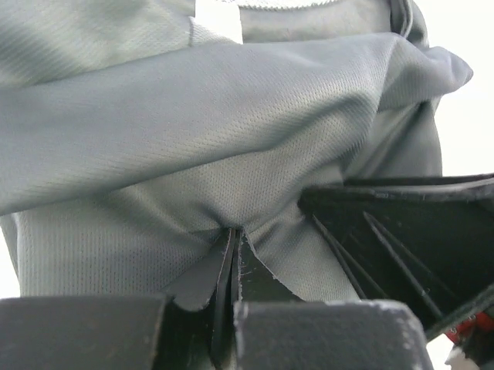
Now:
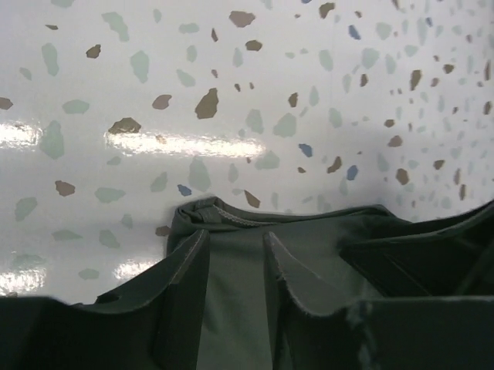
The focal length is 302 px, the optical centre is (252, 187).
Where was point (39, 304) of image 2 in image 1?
on the gripper
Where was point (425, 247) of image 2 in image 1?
moved
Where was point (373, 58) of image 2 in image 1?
out of view
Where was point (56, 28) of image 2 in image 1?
out of view
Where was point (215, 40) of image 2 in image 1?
out of view
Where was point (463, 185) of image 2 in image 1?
out of view
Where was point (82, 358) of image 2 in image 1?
on the gripper
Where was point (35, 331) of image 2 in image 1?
on the gripper
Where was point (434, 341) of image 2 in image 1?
on the gripper
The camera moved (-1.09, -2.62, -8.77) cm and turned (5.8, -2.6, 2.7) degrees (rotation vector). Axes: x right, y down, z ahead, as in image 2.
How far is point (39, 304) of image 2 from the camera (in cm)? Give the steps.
Same point in image 1: it moves with the camera, so can't triangulate
Estimated depth ≈ 3.4 cm
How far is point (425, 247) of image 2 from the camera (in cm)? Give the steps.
Same point in image 1: it moved, so can't triangulate
Estimated depth ≈ 19.4 cm
